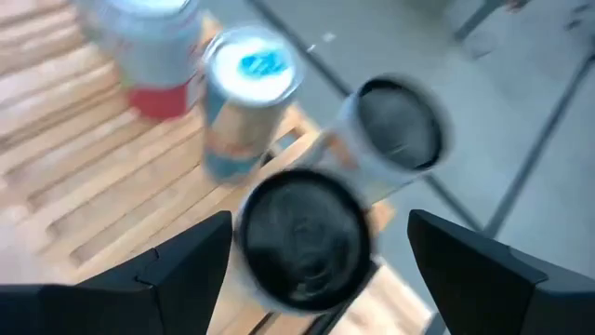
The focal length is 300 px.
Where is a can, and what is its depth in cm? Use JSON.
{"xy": [253, 74], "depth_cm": 16.1}
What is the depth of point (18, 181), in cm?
22.4
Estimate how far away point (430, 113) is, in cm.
15.8
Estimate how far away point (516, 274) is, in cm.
6.1
